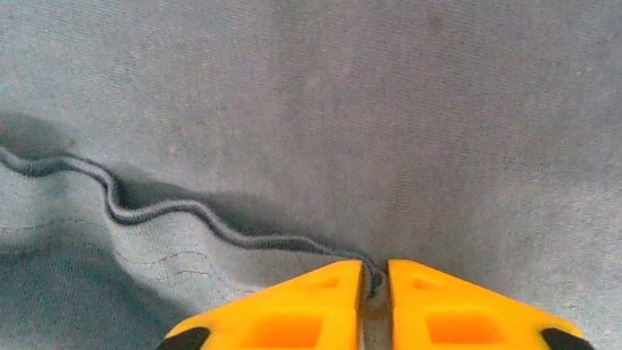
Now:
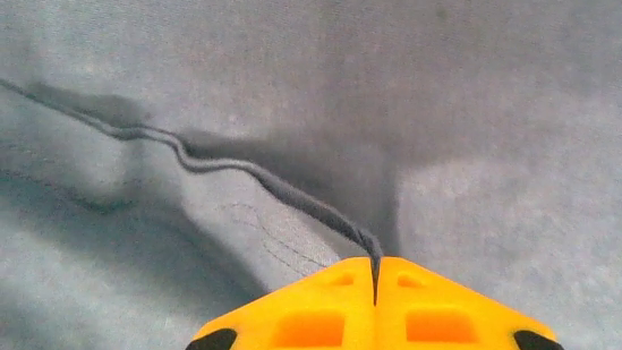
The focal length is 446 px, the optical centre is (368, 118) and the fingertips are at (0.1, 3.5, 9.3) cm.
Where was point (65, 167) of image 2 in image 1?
out of view
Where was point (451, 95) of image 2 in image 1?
[447, 132]
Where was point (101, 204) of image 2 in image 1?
[6, 254]
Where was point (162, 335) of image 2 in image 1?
out of view
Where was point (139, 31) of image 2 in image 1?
[50, 39]
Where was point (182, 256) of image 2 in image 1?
[112, 316]
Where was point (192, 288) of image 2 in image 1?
out of view
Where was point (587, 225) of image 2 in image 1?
[619, 292]
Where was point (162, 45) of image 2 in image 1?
[80, 58]
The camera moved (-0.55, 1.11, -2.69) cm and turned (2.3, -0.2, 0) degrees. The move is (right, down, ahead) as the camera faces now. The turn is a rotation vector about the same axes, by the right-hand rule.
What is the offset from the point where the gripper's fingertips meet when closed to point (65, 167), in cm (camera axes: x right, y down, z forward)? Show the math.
Same point in image 1: out of view, so can't triangulate
Depth ~ 13.8 cm
Right of the camera = (x - centre x) * depth / focal length = (65 - 368) * 13.8 / 446 = -9.4 cm
Down from the camera = (y - centre y) * depth / focal length = (167 - 118) * 13.8 / 446 = 1.5 cm
From the fingertips = (right, down, depth) - fingertips = (-9.4, 1.5, 13.8) - (0.1, 3.5, 9.3) = (-9.5, -2.0, 4.5) cm
If I closed now, would that point be between the fingertips? no
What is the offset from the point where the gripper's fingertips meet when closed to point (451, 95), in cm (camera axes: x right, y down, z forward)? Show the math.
Same point in image 1: (447, 132)
Lens distortion: small
With the camera's turn undone = (447, 132) rotated by (-2.3, 0.2, 0) degrees = (449, 150)
Disparity in y = 150 - 95 = 55 px
Pixels from centre = 150 - 118 = 32 px
Depth = (focal length * move down - pixels from centre * move ahead) / disparity = (446 * 1.11 - 32 * (-2.69)) / 55 = (495.06 - (-86.08)) / 55 = 581.14 / 55 = 10.6 cm
Right of the camera = (x - centre x) * depth / focal length = (451 - 368) * 10.6 / 446 = 2.0 cm
Down from the camera = (y - centre y) * depth / focal length = (95 - 118) * 10.6 / 446 = -0.5 cm
From the fingertips = (right, down, depth) - fingertips = (2.0, -0.5, 10.6) - (0.1, 3.5, 9.3) = (1.9, -4.0, 1.3) cm
If I closed now, would that point be between the fingertips? no
